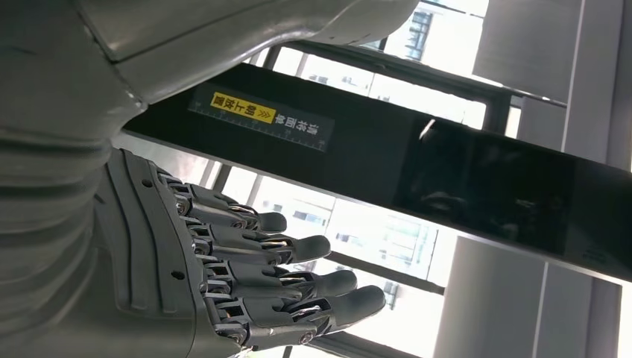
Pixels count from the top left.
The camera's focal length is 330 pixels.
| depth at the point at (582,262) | 29.1 cm. |
